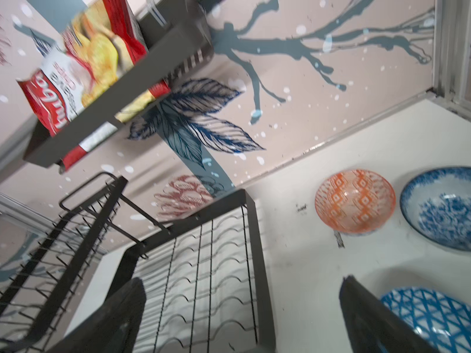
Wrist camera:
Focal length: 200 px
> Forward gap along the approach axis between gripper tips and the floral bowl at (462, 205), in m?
0.166 meters.
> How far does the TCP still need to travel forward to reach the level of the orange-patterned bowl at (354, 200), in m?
0.244 meters.
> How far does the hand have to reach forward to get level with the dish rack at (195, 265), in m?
0.261 meters.
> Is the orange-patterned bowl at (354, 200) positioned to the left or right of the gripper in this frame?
Right.
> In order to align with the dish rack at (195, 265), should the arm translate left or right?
Left.
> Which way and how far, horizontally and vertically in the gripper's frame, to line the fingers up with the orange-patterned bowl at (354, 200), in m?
0.211 meters to the right and 0.119 meters down.
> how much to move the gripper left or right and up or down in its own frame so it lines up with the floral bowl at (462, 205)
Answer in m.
0.313 meters to the right and 0.075 meters down.
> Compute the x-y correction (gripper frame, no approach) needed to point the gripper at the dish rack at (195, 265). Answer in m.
0.105 meters to the left and 0.298 meters down.
